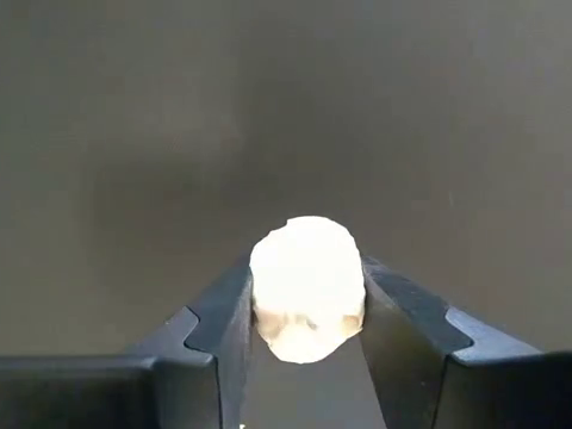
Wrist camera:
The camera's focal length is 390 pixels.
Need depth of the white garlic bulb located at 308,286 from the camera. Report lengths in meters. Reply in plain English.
Roughly 0.093 meters from the viewpoint.
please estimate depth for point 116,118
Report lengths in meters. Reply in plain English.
Depth: 0.140 meters.
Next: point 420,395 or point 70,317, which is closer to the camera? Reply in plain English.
Pretty sure it's point 420,395.
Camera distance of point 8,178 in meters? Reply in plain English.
I'd estimate 0.143 meters.
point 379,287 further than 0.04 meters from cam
Yes.
